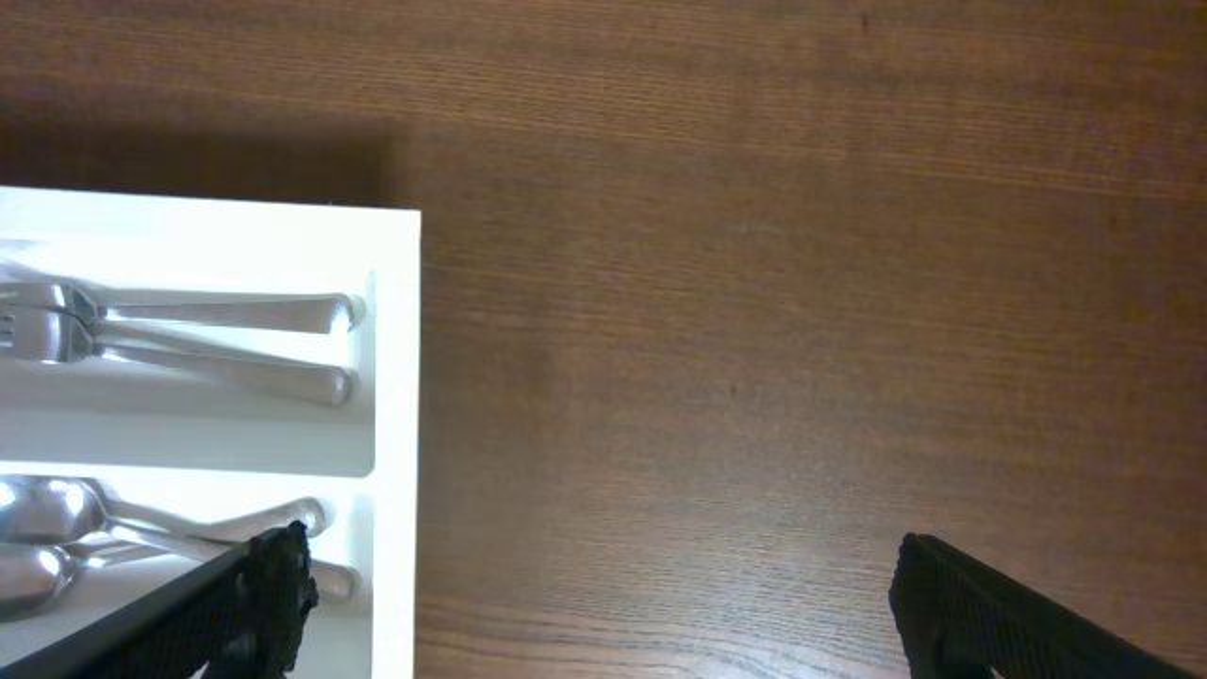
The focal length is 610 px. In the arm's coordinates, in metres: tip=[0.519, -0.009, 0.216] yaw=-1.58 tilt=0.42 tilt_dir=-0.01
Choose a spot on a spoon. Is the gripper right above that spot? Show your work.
Spoon: pixel (51, 512)
Going straight down, the gripper lands at: (600, 404)
Gap right in the picture ~ -0.271 m
Gap up in the picture ~ -0.053 m
Picture right, in the arm's axes = (cos(yaw), sin(yaw)) = (cos(-1.58), sin(-1.58)) = (-0.009, -1.000)
Picture up, in the arm's axes = (-sin(yaw), cos(yaw)) = (1.000, -0.009)
Move = gap right * picture right + gap up * picture up = -0.271 * (-0.009, -1.000) + (-0.053) * (1.000, -0.009) = (-0.051, 0.271) m
Goal = tip + move = (0.519, -0.009) + (-0.051, 0.271) = (0.468, 0.262) m
Length of the move = sqrt((-0.051)**2 + 0.271**2) = 0.276 m
Lined up (within 0.02 m)? 0.276 >= 0.02, so no
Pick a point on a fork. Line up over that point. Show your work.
Fork: pixel (44, 336)
Going straight down, the gripper lands at: (600, 404)
Gap right in the picture ~ -0.271 m
Gap up in the picture ~ 0.033 m
Picture right, in the arm's axes = (cos(yaw), sin(yaw)) = (cos(-1.58), sin(-1.58)) = (-0.009, -1.000)
Picture up, in the arm's axes = (-sin(yaw), cos(yaw)) = (1.000, -0.009)
Move = gap right * picture right + gap up * picture up = -0.271 * (-0.009, -1.000) + 0.033 * (1.000, -0.009) = (0.035, 0.271) m
Goal = tip + move = (0.519, -0.009) + (0.035, 0.271) = (0.554, 0.262) m
Length of the move = sqrt(0.035**2 + 0.271**2) = 0.273 m
Lined up before moving (within 0.02 m)? 0.273 >= 0.02, so no
